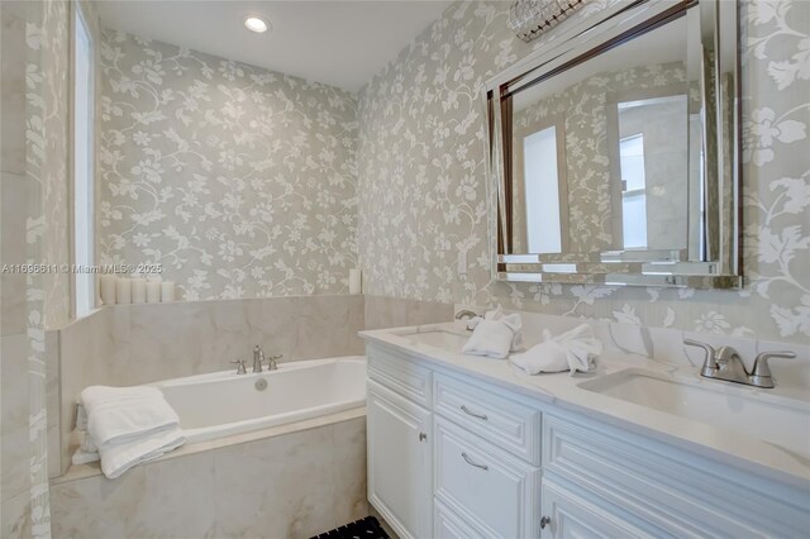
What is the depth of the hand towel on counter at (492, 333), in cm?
131.2
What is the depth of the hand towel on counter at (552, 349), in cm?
106.0
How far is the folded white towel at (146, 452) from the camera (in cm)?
141.9
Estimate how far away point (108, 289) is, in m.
2.107
